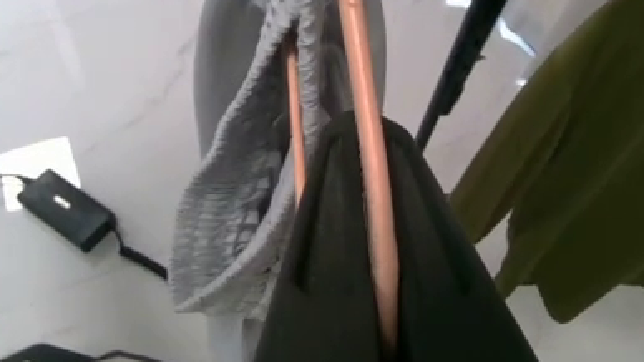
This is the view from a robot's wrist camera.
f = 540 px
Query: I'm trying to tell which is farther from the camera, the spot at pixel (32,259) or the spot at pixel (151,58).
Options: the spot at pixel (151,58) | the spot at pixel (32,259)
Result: the spot at pixel (151,58)
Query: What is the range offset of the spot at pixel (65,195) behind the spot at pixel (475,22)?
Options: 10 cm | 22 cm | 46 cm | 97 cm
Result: 46 cm
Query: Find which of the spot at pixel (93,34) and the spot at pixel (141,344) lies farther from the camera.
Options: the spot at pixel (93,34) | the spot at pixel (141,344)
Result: the spot at pixel (93,34)
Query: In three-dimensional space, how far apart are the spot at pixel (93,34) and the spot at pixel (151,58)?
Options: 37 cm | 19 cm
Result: 19 cm
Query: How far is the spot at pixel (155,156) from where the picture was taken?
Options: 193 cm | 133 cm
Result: 133 cm
